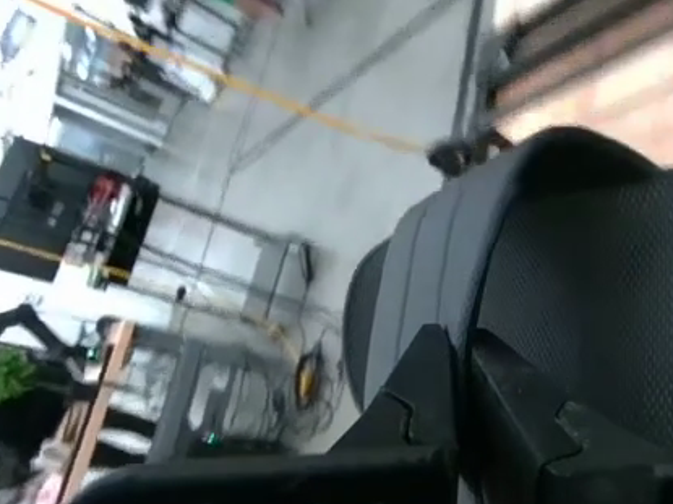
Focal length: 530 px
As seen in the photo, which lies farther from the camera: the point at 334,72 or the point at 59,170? the point at 334,72
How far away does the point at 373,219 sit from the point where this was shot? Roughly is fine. 2.6 metres
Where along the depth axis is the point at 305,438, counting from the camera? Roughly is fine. 2.4 metres
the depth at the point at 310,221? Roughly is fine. 3.2 metres
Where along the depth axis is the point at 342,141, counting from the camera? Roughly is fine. 3.2 metres
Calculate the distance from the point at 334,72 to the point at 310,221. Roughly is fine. 1.1 metres
